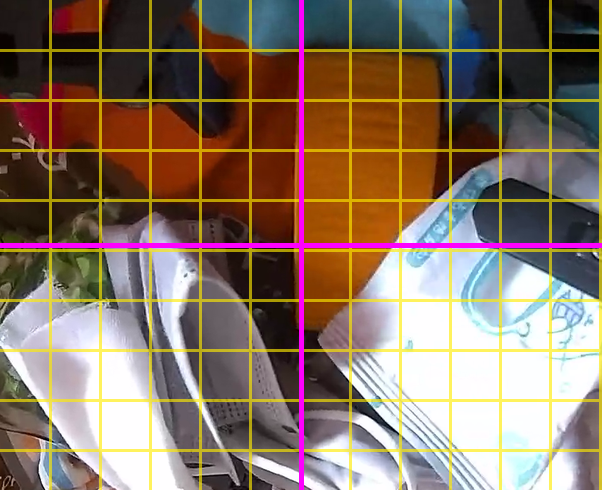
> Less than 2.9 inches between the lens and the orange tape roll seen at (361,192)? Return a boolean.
False
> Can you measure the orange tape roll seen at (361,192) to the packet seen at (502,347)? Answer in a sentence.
I get 2 inches.
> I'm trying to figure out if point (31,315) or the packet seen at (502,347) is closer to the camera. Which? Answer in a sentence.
The packet seen at (502,347) is closer to the camera.
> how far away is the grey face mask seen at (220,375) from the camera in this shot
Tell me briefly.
6 inches from the camera.
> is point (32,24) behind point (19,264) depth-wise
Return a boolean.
False
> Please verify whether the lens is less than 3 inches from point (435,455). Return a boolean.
False
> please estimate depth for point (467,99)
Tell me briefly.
4 inches, roughly.
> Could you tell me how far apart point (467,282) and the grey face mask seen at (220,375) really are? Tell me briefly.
Roughly 3 inches.
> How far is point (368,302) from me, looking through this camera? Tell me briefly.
6 inches, roughly.
